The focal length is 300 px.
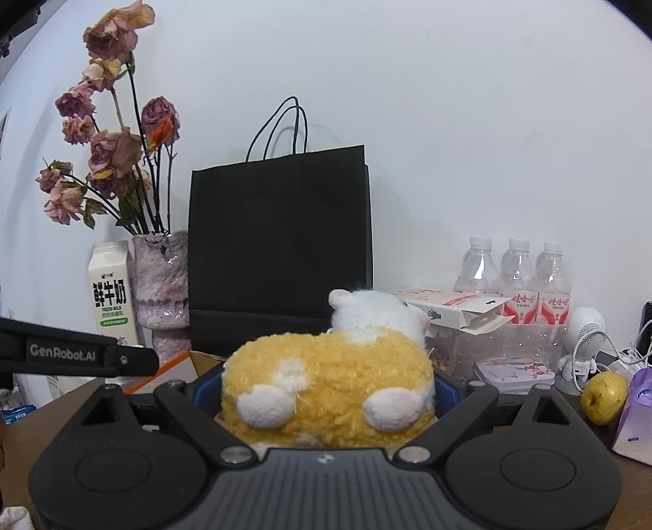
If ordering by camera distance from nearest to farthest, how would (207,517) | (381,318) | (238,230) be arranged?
(207,517) < (381,318) < (238,230)

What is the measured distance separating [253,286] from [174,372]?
0.15m

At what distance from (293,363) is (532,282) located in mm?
419

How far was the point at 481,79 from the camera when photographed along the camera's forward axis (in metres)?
0.35

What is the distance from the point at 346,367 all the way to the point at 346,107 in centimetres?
44.7

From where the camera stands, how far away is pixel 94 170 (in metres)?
0.29

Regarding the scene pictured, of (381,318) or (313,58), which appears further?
(313,58)

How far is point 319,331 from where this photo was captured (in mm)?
360

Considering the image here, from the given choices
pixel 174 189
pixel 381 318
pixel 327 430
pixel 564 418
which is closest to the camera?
pixel 564 418

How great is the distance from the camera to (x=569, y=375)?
1.146 feet

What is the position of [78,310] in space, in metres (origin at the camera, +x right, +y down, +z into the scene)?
(-0.704, 0.045, 0.644)

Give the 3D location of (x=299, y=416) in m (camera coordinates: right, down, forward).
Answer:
(-0.009, 0.039, 0.091)

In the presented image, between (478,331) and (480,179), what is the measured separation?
0.25 meters

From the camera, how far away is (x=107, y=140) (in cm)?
27.9

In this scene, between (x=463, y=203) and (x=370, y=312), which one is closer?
(x=370, y=312)

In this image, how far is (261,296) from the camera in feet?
1.23

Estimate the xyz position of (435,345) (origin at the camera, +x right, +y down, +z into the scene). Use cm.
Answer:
(13.0, 6.1, 34.3)

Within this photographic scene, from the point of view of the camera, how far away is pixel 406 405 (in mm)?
90

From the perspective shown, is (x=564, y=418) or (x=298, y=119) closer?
(x=564, y=418)

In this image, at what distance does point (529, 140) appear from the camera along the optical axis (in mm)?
352

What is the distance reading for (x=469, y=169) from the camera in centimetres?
38.9

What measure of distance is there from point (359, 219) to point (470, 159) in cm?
22.7

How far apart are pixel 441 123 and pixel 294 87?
24.8 centimetres
